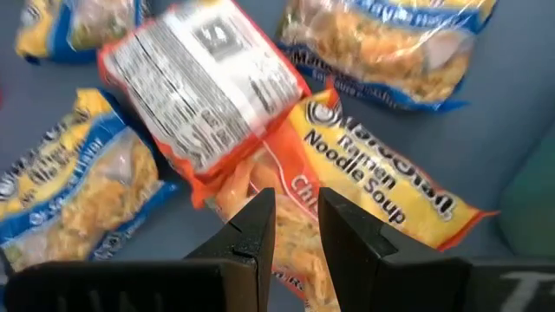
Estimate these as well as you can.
**After turning the picture upside down, would the face-down packet @ (208, 95) end up nearer the bottom edge than the orange packet @ (364, 187)?**
Yes.

**To correct an aim that landed on the face-down packet @ (208, 95) when the orange packet @ (364, 187) was the target, which way in the image should it move, right or left?**
Right.

**Is the orange packet @ (364, 187) closer to the image's left edge than to its right edge?**
No.

**If I crop the image to keep only what lies left of the gripper, will the face-down packet @ (208, 95) still be in the crop?**
Yes.

